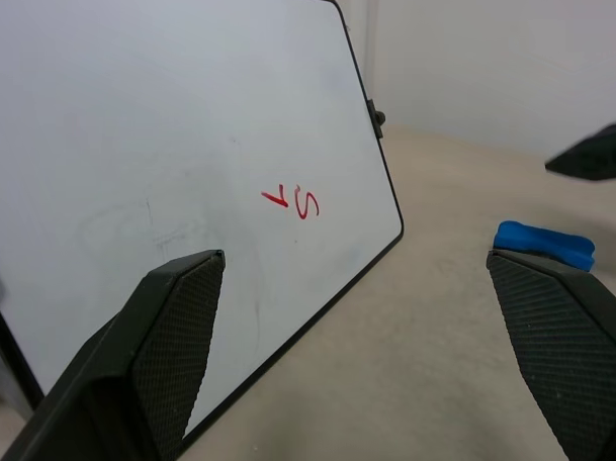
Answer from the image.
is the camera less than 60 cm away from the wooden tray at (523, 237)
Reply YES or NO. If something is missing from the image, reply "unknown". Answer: unknown
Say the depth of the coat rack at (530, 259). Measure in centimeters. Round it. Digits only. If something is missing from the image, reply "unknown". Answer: unknown
